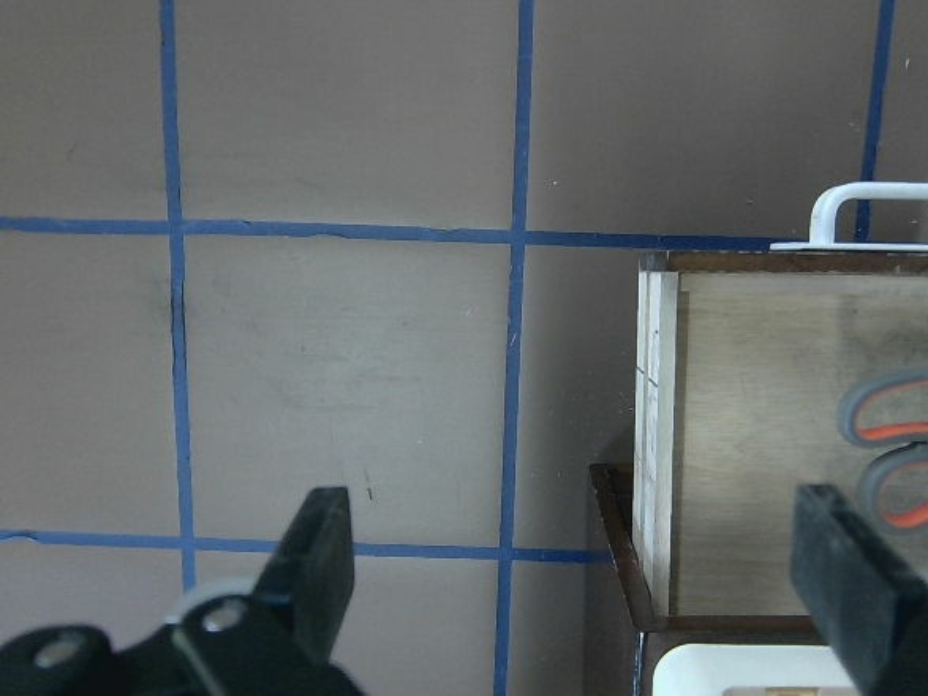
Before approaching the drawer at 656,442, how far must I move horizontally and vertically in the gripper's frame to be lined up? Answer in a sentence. It's 5.5 centimeters to the right and 7.2 centimeters down in the gripper's frame.
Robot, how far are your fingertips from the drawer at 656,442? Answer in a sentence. Measured from the fingertips, the drawer at 656,442 is 23.1 centimeters away.
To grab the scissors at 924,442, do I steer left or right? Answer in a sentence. To center on the scissors at 924,442, the arm must translate right.
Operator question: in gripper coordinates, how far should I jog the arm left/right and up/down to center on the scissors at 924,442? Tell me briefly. You'd move 20.8 centimeters to the right and 8.2 centimeters down.
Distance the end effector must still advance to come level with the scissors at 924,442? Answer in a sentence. In the gripper's forward direction, the gap from the tips to the scissors at 924,442 measures 24.3 centimeters.
